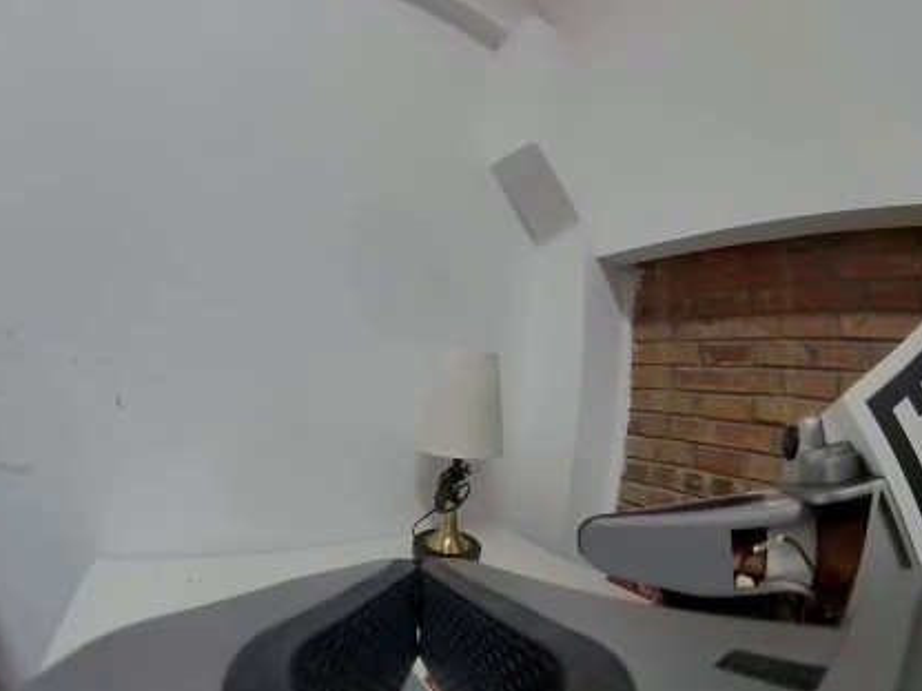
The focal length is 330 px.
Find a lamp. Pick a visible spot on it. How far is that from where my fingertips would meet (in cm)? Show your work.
Where the fingertips would meet: at (440, 538), depth ≈ 11.0 cm
Lamp: at (462, 428), depth ≈ 53.8 cm
Forward = object depth - fingertip depth = 53.8 - 11.0 = 42.8 cm
Right of the fingertips ≈ 6.5 cm
Down from the fingertips ≈ 1.7 cm
Straight-line distance = √(forward² + right² + down²) = √(42.8² + 6.5² + 1.7²) = 43.3 cm
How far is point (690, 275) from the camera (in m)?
0.67
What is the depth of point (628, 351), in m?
0.80
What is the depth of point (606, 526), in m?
0.13
